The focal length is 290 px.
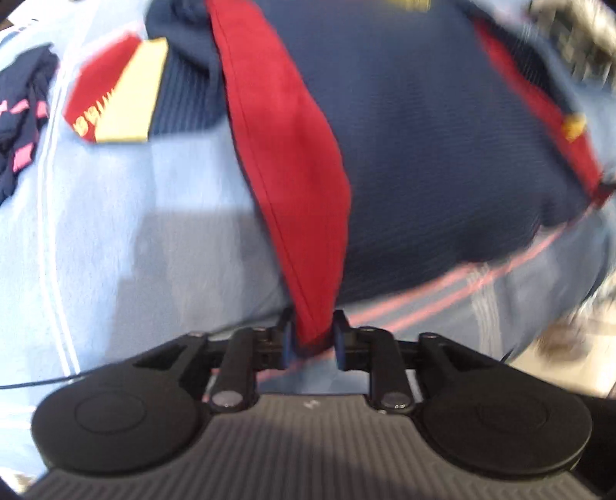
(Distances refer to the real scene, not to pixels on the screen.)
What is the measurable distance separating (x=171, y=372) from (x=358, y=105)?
0.688 ft

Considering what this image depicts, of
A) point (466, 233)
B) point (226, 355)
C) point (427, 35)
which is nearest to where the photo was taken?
point (226, 355)

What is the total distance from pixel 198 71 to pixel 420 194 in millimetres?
192

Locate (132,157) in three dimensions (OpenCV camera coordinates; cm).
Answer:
(-13.2, -6.7, 17.6)

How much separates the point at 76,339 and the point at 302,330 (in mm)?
166

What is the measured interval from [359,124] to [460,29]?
246 mm

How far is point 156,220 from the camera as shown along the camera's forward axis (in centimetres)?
17.2

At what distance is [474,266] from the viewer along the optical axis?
0.196 meters

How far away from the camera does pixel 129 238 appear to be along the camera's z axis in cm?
16.8

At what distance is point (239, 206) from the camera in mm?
182

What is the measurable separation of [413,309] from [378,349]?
106mm

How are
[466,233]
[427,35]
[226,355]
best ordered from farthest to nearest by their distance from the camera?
1. [427,35]
2. [466,233]
3. [226,355]

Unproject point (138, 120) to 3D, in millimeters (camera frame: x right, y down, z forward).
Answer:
(-128, -95, 171)

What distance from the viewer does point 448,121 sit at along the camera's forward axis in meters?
0.210

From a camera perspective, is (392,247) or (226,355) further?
(392,247)

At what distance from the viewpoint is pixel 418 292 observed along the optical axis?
0.186 m

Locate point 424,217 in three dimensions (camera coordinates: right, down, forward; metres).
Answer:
(0.076, -0.021, 0.181)

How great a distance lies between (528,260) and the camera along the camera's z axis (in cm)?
20.7

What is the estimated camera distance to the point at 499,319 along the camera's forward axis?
196 mm

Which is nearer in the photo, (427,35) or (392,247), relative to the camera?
(392,247)

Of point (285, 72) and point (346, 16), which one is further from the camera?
point (346, 16)

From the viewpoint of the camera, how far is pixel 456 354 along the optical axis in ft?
0.264

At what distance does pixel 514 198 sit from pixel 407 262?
0.418 ft
